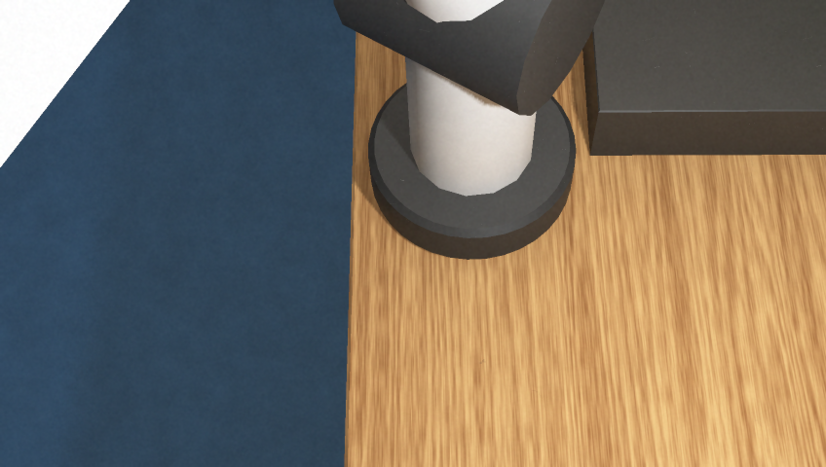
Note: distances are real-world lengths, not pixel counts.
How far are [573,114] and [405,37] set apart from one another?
0.726 ft

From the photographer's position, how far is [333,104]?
1837 millimetres

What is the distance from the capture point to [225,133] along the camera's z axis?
1816 millimetres

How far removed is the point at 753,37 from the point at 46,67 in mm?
539

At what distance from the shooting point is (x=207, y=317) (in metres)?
1.662

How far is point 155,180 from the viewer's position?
177.8 centimetres

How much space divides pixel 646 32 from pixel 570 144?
89 millimetres

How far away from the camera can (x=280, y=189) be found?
176.4 centimetres

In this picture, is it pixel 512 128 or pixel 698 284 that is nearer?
pixel 512 128

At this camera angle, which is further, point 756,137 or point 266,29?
point 266,29

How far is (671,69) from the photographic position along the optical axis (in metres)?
0.685

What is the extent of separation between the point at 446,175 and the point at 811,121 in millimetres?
223

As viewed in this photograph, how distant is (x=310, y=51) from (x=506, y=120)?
1329mm

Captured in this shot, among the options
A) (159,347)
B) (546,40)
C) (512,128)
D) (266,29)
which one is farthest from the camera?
(266,29)

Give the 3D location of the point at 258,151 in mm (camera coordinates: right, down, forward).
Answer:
(-245, -131, 1798)

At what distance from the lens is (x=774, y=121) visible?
678 mm

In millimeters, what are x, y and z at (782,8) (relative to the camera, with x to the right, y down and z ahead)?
(230, -140, 705)

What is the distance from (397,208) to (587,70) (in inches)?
6.39

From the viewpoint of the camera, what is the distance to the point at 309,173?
1776 mm

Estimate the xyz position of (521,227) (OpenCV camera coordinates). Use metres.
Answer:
(0.063, -0.004, 0.657)

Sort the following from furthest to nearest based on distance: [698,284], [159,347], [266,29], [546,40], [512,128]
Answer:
[266,29] → [159,347] → [698,284] → [512,128] → [546,40]

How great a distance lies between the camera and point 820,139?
0.695 meters

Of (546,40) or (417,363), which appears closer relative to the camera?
(546,40)
